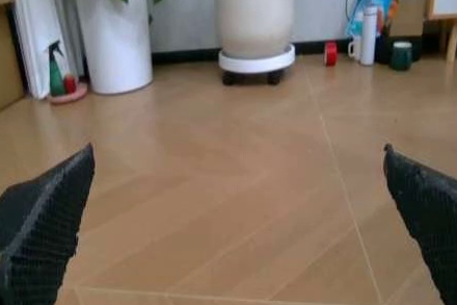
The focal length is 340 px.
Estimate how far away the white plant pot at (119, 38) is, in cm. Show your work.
True span ≈ 34.3 cm
Opposite edges: (84, 42), (149, 35)
Apparent span = √((149 − 84)² + (42 − 35)²) = 65 px
Depth = focal length × true span ÷ apparent span = 340 × 34.3 ÷ 65 = 179.4 cm
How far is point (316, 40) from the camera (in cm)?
204.3
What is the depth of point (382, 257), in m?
0.708
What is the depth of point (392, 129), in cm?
116.2
